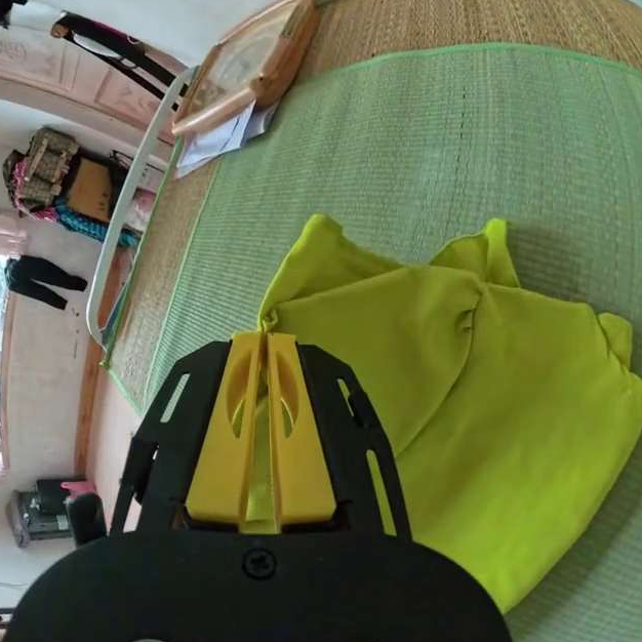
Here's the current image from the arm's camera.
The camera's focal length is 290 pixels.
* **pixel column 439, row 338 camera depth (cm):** 19.0
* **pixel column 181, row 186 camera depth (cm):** 52.2
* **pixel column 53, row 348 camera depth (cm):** 176.8
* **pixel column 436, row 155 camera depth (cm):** 24.0
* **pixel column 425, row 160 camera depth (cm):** 24.5
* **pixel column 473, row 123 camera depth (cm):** 21.9
